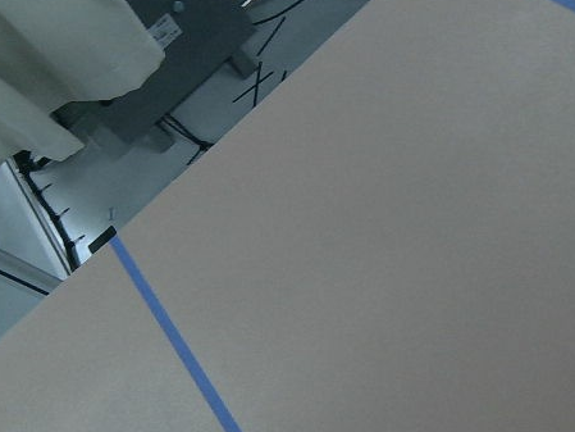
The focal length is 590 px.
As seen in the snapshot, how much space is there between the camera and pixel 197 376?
1.472 ft

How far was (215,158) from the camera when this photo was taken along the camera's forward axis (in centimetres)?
54.0

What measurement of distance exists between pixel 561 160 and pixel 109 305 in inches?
14.74

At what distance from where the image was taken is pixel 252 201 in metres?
0.503

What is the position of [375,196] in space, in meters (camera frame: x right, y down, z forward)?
(0.068, -0.015, 0.459)

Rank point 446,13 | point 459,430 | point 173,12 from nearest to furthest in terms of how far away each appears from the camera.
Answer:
point 459,430, point 446,13, point 173,12

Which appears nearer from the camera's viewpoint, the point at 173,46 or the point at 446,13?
the point at 446,13

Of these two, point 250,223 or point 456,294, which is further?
point 250,223

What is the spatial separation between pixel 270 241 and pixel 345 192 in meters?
0.071

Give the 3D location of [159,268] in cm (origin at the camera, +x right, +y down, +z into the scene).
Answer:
(-11.1, 4.6, 51.1)

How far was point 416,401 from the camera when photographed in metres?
0.379

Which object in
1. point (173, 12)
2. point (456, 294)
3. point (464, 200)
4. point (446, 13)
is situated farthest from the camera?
point (173, 12)

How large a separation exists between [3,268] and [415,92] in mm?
1084

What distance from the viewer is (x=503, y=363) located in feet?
1.213

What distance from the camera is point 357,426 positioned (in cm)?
38.7

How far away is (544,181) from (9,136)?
3.072 feet

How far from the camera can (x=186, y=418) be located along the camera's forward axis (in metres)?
0.437

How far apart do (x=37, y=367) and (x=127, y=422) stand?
0.114 metres

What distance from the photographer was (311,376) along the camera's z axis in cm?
41.4

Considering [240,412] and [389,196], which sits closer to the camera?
[240,412]

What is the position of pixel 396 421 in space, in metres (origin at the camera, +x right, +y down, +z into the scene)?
(0.070, 0.132, 0.379)

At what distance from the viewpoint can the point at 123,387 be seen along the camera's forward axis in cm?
47.0

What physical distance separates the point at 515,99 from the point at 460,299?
15.9 centimetres
